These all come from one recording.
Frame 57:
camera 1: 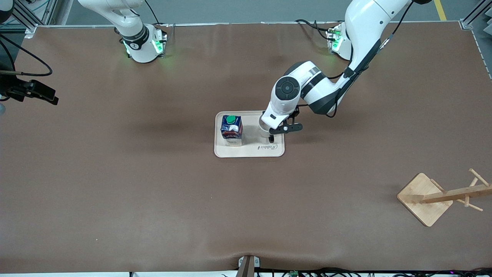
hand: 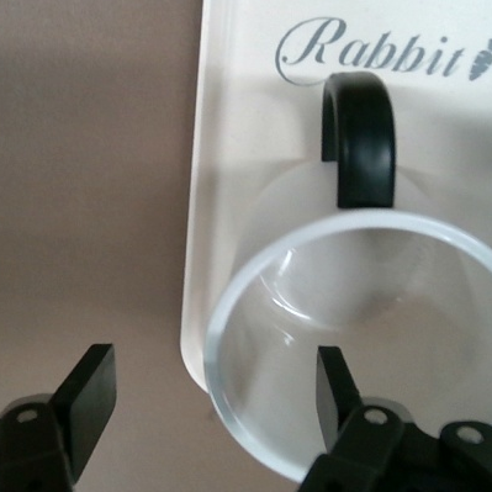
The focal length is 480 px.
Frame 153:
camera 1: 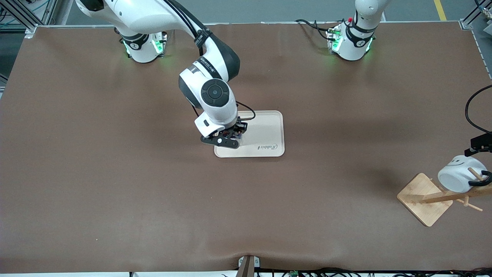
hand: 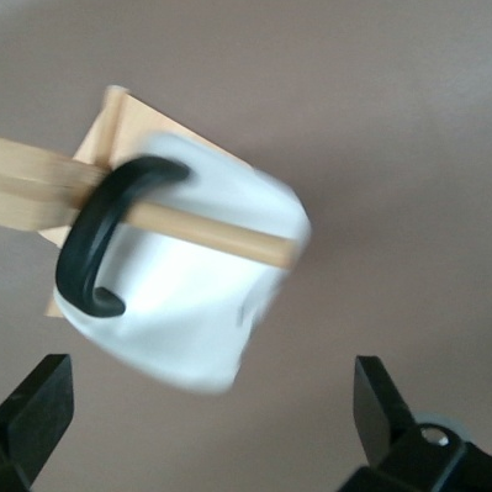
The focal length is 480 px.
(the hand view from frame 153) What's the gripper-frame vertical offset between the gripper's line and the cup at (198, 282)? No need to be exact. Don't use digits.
Up twenty-eight millimetres

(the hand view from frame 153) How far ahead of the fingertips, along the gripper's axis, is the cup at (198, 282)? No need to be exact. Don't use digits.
Twenty-seven millimetres

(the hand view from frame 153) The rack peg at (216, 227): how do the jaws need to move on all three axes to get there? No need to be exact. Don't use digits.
Right one millimetre / up fifty-four millimetres / back three millimetres

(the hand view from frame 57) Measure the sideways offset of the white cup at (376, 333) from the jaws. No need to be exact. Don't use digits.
Right seventy millimetres

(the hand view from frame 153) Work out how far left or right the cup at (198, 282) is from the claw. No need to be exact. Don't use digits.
Left eight millimetres

